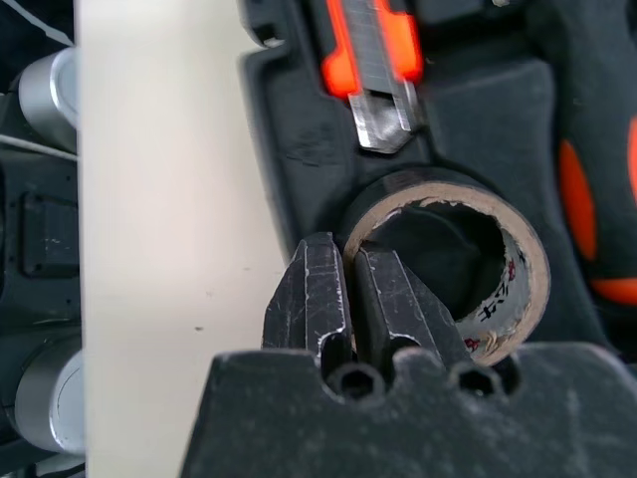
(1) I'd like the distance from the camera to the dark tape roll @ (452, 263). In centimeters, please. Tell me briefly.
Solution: The distance from the camera to the dark tape roll @ (452, 263) is 10.8 centimeters.
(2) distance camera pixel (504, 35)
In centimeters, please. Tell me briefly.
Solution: The camera is separated from pixel (504, 35) by 11.4 centimeters.
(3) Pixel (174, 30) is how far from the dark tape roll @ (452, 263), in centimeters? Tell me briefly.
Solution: The distance from the dark tape roll @ (452, 263) to pixel (174, 30) is 13.6 centimeters.
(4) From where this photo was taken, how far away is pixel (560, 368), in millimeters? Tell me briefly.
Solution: Measured from the camera, pixel (560, 368) is 46 millimeters away.
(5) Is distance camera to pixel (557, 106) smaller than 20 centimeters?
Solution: Yes.
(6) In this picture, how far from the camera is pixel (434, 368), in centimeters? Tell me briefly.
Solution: Along the camera's viewing axis, pixel (434, 368) is 4.9 centimeters out.
